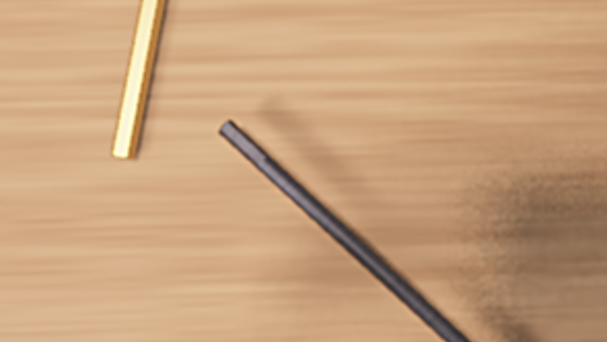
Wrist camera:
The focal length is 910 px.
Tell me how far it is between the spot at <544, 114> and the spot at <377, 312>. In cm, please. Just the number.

5.2

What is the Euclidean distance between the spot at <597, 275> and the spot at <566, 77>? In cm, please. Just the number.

4.1

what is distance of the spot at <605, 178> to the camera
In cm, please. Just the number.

18.1

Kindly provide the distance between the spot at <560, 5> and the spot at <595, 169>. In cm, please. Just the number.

3.4

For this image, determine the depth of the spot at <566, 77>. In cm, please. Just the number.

18.3

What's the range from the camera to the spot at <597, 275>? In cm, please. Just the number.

18.0

